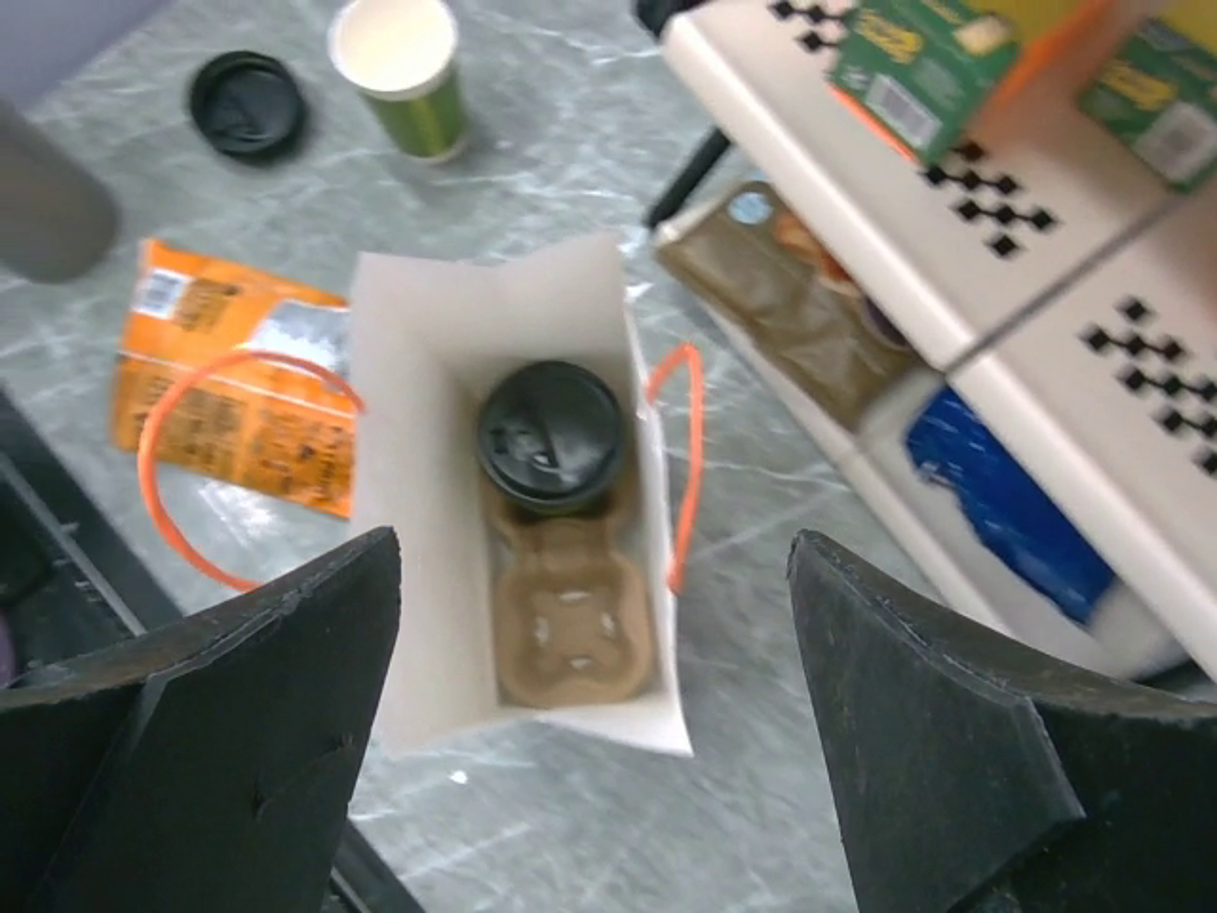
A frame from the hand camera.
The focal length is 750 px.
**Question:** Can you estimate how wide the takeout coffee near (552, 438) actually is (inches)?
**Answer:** 3.4 inches.

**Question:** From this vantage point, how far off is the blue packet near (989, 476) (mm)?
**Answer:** 496 millimetres.

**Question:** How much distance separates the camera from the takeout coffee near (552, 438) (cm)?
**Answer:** 43.8 centimetres.

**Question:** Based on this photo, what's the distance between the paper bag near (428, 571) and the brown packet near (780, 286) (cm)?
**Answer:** 31.7 centimetres.

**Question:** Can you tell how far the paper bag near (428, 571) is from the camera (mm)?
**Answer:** 371 millimetres.

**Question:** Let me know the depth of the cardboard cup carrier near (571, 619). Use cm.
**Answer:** 52.4 centimetres.

